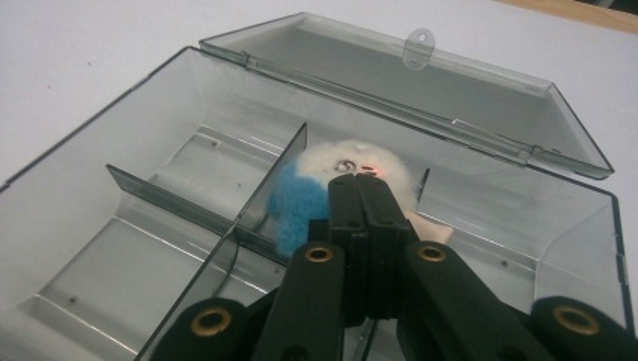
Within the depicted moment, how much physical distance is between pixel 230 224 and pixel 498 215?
112 millimetres

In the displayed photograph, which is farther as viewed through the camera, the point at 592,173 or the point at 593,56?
the point at 593,56

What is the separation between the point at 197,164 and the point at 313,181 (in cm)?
8.6

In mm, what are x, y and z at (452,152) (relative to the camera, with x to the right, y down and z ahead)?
(53, -11, 128)

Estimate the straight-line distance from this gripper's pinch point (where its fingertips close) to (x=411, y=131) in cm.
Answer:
4.4

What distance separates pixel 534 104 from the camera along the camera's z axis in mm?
202

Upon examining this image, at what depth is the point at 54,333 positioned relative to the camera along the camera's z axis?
114 mm

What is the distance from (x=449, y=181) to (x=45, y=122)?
0.206 meters

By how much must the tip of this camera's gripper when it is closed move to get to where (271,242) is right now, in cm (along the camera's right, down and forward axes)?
(-2.6, 1.4, 0.9)

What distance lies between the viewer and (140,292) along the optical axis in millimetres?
125

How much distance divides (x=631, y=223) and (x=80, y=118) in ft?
0.954

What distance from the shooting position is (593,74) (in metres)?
0.233

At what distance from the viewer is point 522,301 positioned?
13.2 centimetres

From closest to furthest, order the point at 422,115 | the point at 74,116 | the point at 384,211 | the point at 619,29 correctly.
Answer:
1. the point at 384,211
2. the point at 422,115
3. the point at 74,116
4. the point at 619,29

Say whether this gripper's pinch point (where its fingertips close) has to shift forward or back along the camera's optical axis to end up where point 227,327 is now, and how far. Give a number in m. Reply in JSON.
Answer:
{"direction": "back", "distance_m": 0.061}

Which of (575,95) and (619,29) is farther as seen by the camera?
(619,29)

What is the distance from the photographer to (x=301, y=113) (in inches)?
5.80

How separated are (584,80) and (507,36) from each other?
0.063m

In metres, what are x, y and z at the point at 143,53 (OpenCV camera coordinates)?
(-0.114, -0.084, 0.212)

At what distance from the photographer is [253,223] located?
12.8cm

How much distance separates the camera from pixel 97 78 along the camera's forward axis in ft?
0.640

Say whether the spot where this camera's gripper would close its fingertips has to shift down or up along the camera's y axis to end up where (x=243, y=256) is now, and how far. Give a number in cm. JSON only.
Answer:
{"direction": "down", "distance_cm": 2.2}

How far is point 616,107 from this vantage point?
0.699ft

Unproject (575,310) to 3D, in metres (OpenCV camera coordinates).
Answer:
(0.042, 0.021, 0.053)

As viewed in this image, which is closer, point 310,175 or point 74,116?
point 310,175

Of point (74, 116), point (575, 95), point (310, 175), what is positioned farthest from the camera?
point (575, 95)

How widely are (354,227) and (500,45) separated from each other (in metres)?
0.245
